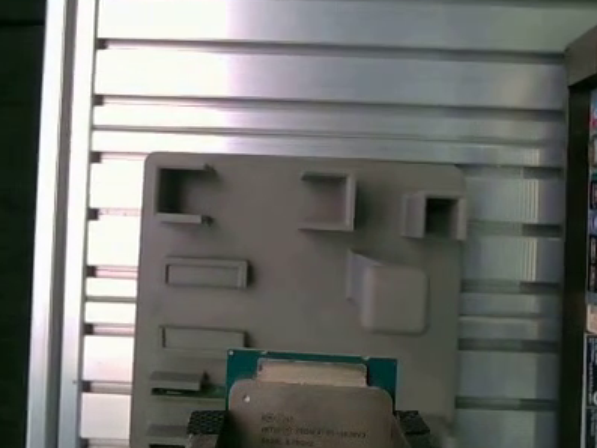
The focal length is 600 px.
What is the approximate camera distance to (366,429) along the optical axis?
155 mm

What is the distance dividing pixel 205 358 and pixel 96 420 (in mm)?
90

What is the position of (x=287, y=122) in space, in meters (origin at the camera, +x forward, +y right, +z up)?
(0.412, -0.007, 0.070)

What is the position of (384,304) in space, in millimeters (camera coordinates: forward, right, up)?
(268, 38, -35)

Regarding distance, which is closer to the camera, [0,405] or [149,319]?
[149,319]

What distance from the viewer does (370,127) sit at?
0.413 meters

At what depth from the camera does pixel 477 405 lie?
0.417 m

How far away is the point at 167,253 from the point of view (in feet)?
1.323

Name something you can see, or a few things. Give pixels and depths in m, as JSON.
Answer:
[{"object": "grey fixture", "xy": [289, 269], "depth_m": 0.406}]

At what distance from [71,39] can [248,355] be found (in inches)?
12.85

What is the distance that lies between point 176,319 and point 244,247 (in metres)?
0.067

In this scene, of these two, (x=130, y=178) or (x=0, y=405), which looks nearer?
(x=130, y=178)

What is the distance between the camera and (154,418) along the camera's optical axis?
403mm

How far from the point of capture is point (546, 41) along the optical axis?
1.359 ft

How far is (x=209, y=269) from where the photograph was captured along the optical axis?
39.6 centimetres

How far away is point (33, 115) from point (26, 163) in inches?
4.07

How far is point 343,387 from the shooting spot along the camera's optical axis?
156 millimetres
